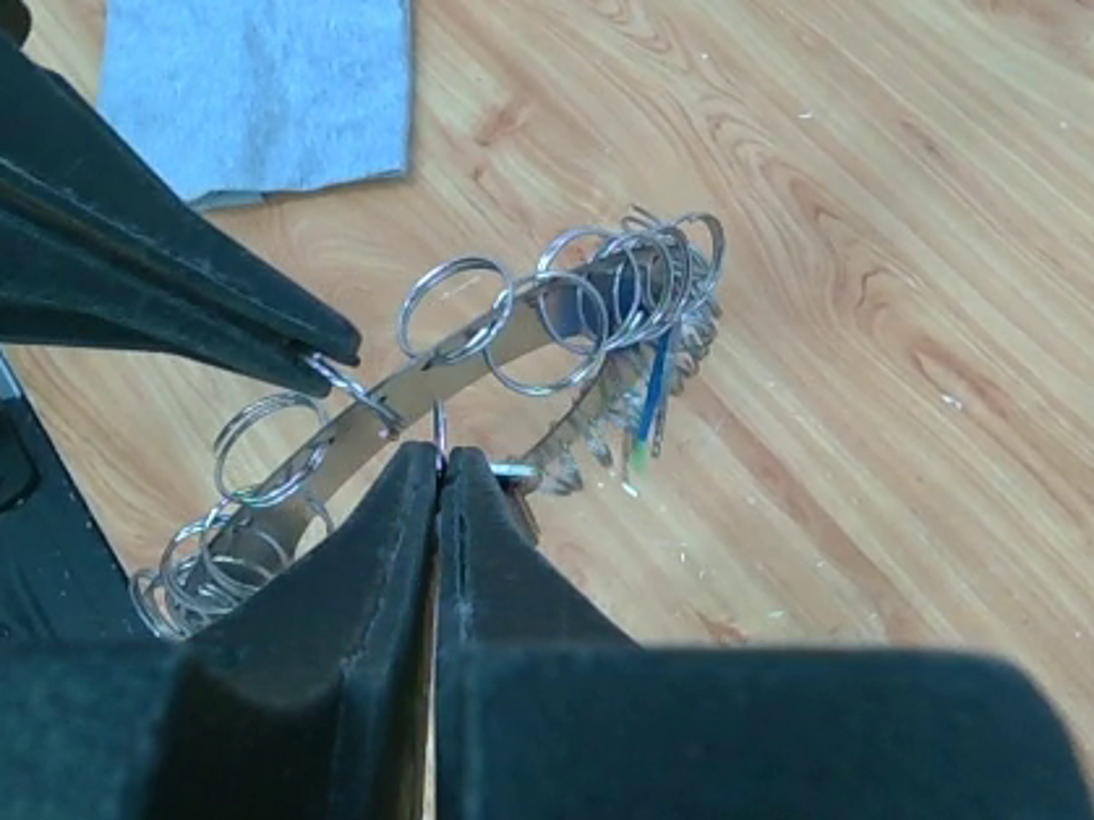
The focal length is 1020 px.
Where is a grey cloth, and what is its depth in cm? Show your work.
Pixel: (259, 30)
Edge pixels: (103, 60), (411, 60)
Apparent size = 411 − 103 = 308 px
Actual size ≈ 17.9 cm
Distance = focal length × actual size ÷ apparent size = 1020 × 17.9 ÷ 308 = 59.3 cm
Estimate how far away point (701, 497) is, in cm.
46.0
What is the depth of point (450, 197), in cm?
53.7
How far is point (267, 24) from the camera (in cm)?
56.6
